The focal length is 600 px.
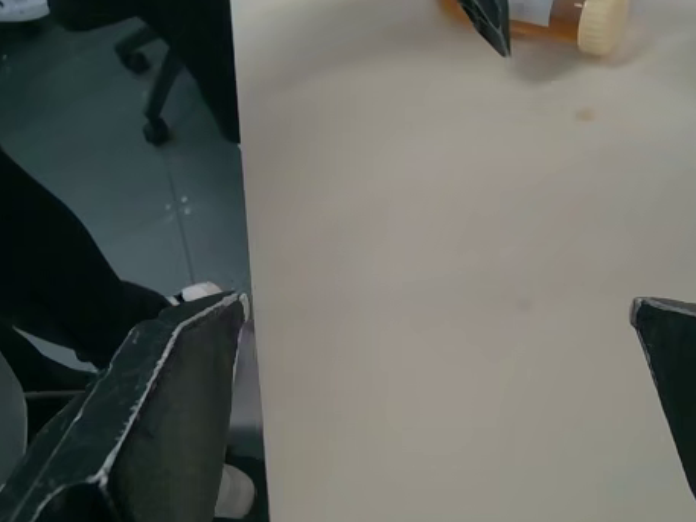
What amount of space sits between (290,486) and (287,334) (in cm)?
6.4

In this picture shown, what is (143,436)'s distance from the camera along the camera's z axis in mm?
64

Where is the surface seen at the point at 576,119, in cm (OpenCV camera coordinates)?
(11.2, -7.0, 28.6)

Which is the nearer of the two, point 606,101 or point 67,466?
point 67,466

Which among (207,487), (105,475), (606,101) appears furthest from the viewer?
(606,101)

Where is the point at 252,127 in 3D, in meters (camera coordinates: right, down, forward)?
(-0.054, -0.076, 0.346)

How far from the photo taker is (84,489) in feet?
0.190

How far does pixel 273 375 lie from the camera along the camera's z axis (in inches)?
10.21

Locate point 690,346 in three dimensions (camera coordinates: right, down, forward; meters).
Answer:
(0.049, 0.012, 0.082)

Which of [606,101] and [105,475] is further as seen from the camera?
[606,101]

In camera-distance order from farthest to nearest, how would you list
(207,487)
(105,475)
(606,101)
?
(606,101) > (207,487) > (105,475)

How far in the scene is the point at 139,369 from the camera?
69 mm

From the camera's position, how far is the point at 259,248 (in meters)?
0.296

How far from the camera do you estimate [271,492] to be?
0.770 feet

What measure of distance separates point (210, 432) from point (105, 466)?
0.075 feet

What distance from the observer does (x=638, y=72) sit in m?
0.290

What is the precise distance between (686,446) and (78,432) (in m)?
0.079

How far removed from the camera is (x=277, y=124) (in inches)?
13.41

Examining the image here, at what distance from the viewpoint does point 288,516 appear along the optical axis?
0.227 meters

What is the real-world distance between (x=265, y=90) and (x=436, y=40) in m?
0.104

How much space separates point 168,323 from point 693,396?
0.238ft
